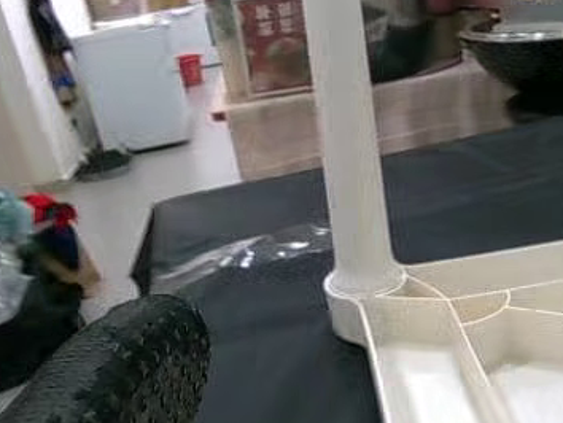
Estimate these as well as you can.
Question: What's the range from the camera to the point at (446, 398)? (Unit: millimeters) Roughly is fine. Number only.
Answer: 319

Question: Depth-wise, the point at (212, 23) or the point at (349, 164): which comes first?
Answer: point at (349, 164)

Question: Compute the depth of the point at (446, 194) in camera coordinates. (Unit: millimeters) Roughly is fine. Number only.
Answer: 611

Question: How far is the point at (508, 183) from where the picture was taken? (Unit: millimeters) Roughly is fine. Number only.
Answer: 607

Question: Quick check: how far is the point at (446, 398) from the point at (508, 183)? (Unit: millimeters) Roughly is fine. Number only.
Answer: 341

Question: please estimate depth for the point at (275, 129)
(Unit: millimeters) Roughly is fine. Number only.
Answer: 1225

Question: Could you estimate how far the point at (441, 115) is from the camera? (Unit: millimeters) Roughly is fine. Number only.
Answer: 1231

